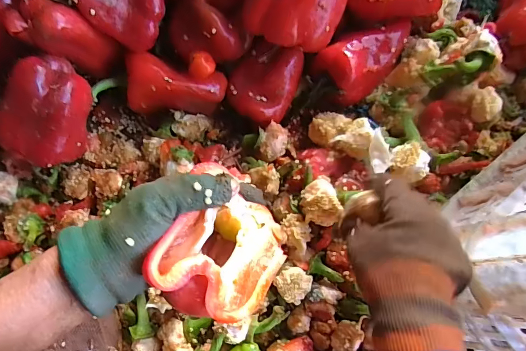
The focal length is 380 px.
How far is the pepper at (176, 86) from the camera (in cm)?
41.9
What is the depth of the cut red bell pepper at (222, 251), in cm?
27.1
